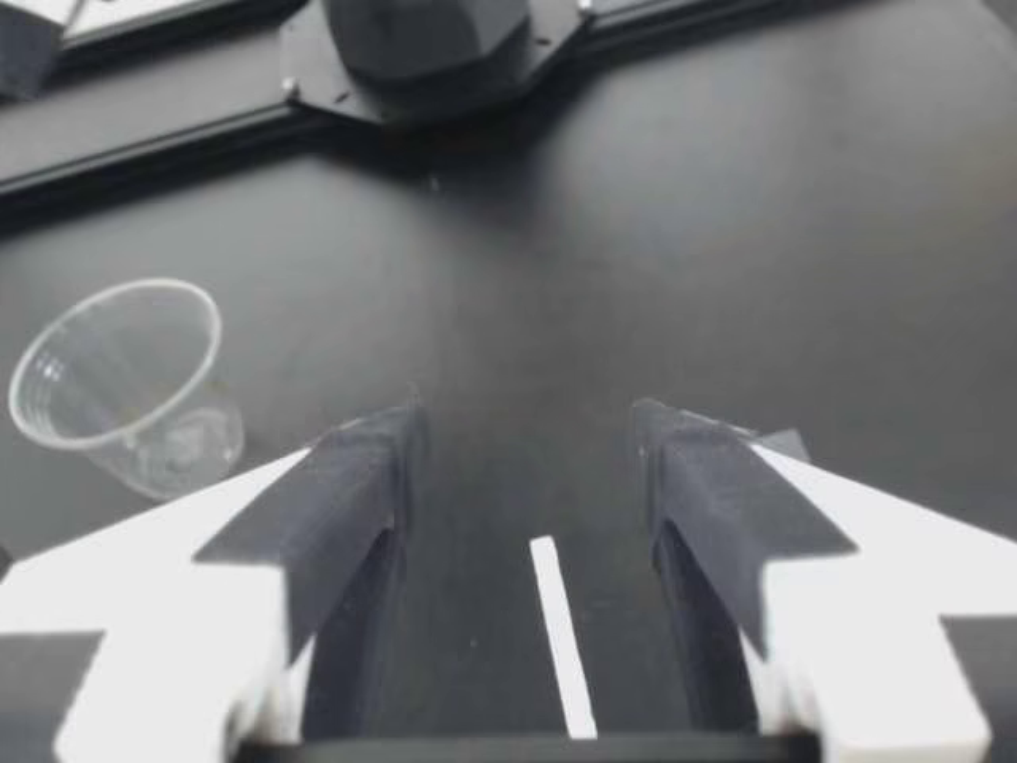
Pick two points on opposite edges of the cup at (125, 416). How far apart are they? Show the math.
Real span ~ 9.2 cm
Endpoints: (99, 293), (142, 494)
Span in pixels = sqrt((142 - 99)**2 + (494 - 293)**2) = 206 px
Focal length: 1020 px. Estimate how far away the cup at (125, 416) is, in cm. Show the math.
Distance = focal length * real span / span in pixels = 1020 * 9.2 / 206 = 45.6 cm
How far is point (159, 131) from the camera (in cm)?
63.7
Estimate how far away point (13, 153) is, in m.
0.656
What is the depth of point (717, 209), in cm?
50.6
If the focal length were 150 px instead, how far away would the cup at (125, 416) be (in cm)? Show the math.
Distance = focal length * real span / span in pixels = 150 * 9.2 / 206 = 6.7 cm
